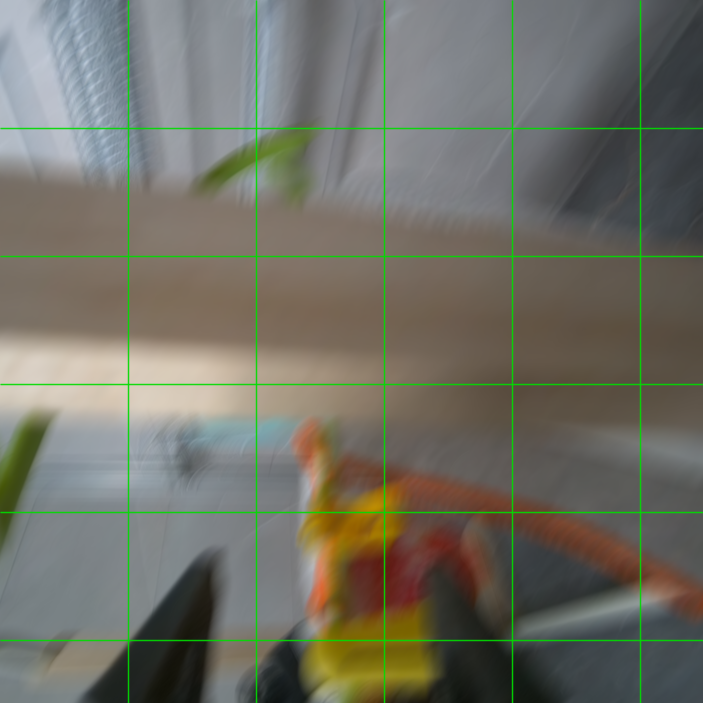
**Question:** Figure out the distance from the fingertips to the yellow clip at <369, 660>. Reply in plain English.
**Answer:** Looks like 1.2 inches.

